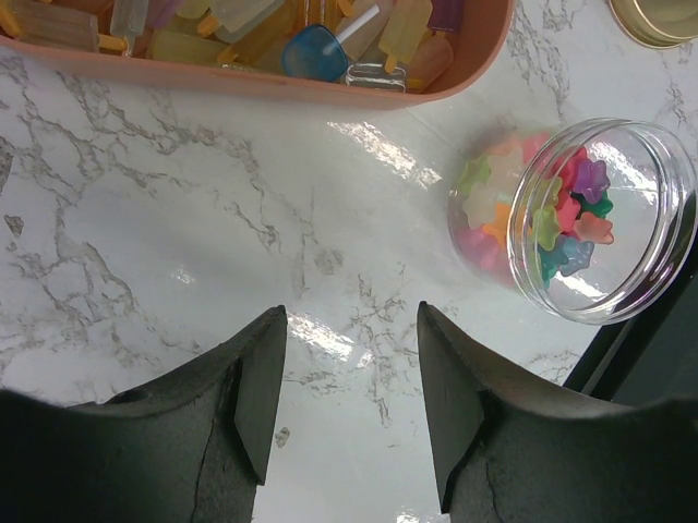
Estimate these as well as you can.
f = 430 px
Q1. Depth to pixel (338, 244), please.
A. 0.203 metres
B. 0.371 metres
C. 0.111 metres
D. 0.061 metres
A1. A

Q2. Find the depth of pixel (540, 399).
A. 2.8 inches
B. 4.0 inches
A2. A

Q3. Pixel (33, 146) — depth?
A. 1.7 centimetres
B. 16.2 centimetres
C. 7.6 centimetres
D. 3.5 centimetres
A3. B

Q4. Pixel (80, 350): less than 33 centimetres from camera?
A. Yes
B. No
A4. A

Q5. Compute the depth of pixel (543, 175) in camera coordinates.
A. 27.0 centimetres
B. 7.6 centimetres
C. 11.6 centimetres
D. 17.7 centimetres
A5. D

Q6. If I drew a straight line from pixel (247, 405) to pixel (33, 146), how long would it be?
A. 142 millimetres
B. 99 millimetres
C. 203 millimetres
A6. A

